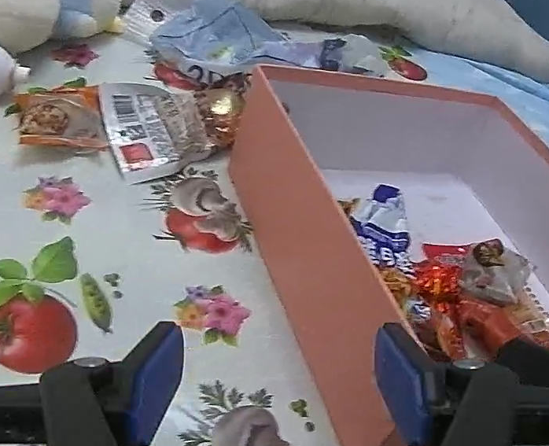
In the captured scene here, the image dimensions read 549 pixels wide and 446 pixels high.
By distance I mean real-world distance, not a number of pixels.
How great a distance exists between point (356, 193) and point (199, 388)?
0.972 ft

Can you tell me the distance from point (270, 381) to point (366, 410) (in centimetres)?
8.2

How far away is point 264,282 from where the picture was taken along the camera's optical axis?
47.9 cm

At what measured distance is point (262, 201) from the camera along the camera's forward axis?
0.500m

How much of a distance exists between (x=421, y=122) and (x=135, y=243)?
1.100 ft

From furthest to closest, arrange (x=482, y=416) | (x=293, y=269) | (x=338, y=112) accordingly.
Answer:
(x=338, y=112) → (x=293, y=269) → (x=482, y=416)

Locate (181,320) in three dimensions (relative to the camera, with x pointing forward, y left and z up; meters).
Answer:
(0.424, 0.068, -0.071)

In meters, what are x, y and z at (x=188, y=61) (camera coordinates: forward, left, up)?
(0.659, 0.100, 0.186)

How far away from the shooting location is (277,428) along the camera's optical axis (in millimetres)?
379

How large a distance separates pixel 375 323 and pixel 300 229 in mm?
114

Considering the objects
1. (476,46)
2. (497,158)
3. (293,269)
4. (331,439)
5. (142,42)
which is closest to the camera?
(331,439)

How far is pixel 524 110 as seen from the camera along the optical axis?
2.975 ft

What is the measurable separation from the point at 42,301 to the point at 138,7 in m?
0.454

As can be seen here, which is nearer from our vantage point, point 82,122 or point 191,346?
point 191,346

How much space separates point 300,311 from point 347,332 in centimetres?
6.7

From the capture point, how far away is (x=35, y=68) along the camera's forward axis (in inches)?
23.91

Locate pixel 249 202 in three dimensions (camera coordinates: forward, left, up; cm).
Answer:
(52.8, 2.2, 1.8)

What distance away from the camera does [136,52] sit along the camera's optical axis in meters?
0.687

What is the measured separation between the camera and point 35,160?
0.506 meters

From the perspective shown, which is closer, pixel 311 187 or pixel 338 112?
pixel 311 187

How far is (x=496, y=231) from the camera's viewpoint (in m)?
0.629

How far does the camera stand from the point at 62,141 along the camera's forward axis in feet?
1.659

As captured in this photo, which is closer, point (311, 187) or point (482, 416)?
point (482, 416)
